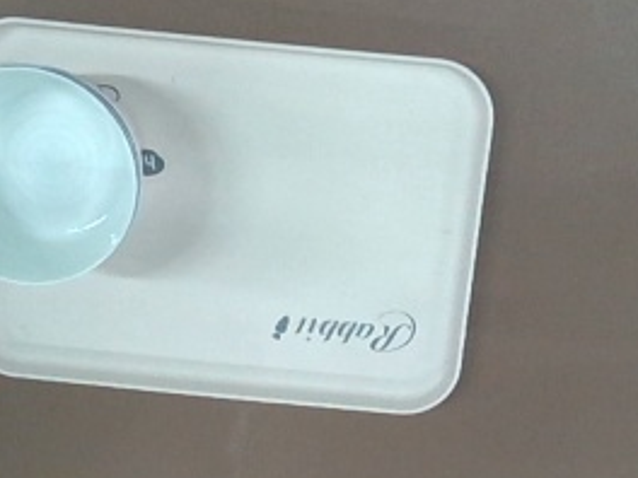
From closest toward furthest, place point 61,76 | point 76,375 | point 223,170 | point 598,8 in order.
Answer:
point 61,76
point 598,8
point 223,170
point 76,375

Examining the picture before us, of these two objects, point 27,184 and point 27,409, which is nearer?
point 27,184

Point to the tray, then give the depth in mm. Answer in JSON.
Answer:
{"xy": [325, 220], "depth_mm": 558}

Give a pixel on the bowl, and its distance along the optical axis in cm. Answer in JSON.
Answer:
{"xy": [35, 177], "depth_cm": 54.2}

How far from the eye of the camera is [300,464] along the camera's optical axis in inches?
23.95

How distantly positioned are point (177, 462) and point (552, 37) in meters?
0.352

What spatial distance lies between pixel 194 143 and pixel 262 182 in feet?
0.149

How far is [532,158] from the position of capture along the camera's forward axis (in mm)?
543

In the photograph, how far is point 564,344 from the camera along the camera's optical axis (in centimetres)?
57.6

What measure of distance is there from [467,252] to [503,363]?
77 mm

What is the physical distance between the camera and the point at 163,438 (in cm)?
60.8

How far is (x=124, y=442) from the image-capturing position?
61.0 centimetres

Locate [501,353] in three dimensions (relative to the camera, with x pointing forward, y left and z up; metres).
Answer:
(0.580, -0.113, -0.070)

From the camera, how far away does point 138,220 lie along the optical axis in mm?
564

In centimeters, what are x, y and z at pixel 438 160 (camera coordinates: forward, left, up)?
(54.3, -7.0, 4.6)

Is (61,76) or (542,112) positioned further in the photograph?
(542,112)

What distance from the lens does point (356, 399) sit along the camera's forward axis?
0.589m

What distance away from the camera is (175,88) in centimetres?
54.0

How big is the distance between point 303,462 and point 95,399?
13.8 centimetres
